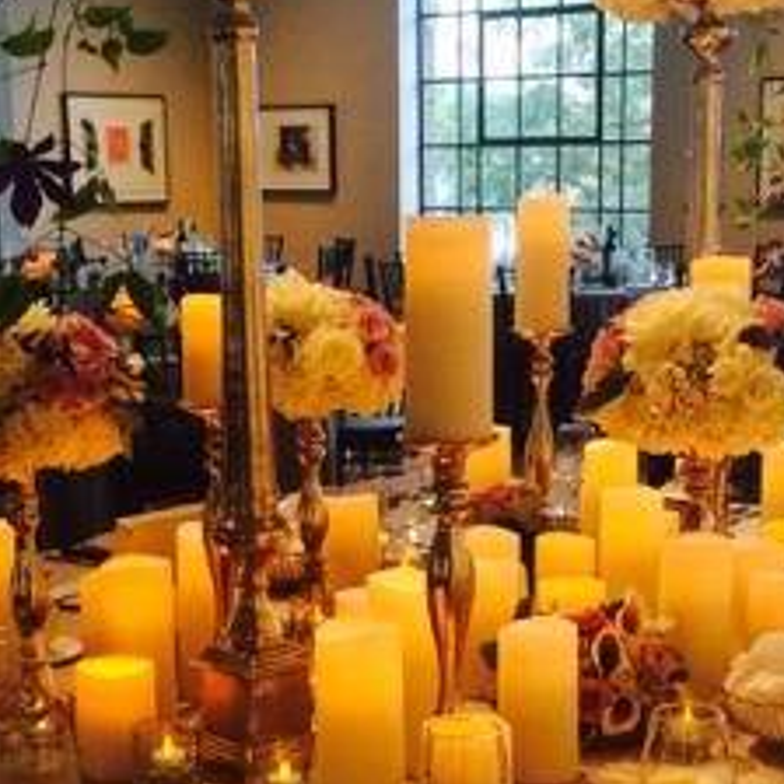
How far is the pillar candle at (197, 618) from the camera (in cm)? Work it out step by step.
Opposite edges: (184, 521), (193, 692)
Real span ≈ 21.9 cm
Span in pixels = √((193 - 184)² + (692 - 521)²) = 171 px
Focal length ≈ 1660 px
Depth = focal length · real span / span in pixels = 1660 · 21.9 / 171 = 212.6 cm
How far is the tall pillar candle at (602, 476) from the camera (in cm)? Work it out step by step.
Opposite edges: (599, 437), (593, 537)
Real span ≈ 15.6 cm
Span in pixels = √((599 - 593)² + (537 - 437)²) = 100 px
Depth = focal length · real span / span in pixels = 1660 · 15.6 / 100 = 259.0 cm
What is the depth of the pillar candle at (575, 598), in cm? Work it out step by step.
Opposite edges: (535, 597), (607, 594)
Real span ≈ 9.2 cm
Span in pixels = √((607 - 535)² + (597 - 594)²) = 72 px
Depth = focal length · real span / span in pixels = 1660 · 9.2 / 72 = 212.1 cm
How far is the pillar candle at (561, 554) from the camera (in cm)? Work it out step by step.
Opposite edges: (534, 554), (596, 554)
Real span ≈ 8.4 cm
Span in pixels = 596 - 534 = 62 px
Depth = focal length · real span / span in pixels = 1660 · 8.4 / 62 = 224.9 cm
